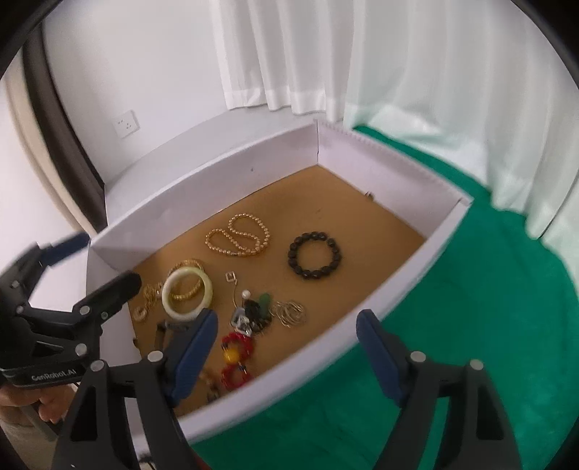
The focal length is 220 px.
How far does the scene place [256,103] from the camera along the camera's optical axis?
0.768m

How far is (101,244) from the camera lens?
257 mm

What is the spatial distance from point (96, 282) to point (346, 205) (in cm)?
40.6

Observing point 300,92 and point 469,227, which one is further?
point 300,92

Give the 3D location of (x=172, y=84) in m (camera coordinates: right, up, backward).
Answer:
(-0.430, 0.621, -0.583)

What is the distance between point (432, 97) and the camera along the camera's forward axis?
13.35 inches

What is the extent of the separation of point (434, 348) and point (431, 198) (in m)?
0.197

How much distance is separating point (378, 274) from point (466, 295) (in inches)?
5.73

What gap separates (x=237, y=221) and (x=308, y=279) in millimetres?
157

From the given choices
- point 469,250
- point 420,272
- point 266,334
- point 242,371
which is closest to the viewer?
point 420,272

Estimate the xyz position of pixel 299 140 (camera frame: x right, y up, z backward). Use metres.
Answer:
(0.022, 0.198, -0.371)

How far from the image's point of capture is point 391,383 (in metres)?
0.066

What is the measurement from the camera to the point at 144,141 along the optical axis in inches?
25.37

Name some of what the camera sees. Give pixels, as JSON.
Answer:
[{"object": "black bead bracelet", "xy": [314, 255]}]

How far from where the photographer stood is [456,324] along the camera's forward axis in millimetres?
215

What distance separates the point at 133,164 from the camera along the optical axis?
64.3 cm

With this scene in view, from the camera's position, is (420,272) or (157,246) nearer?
(420,272)

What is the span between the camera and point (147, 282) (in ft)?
0.999
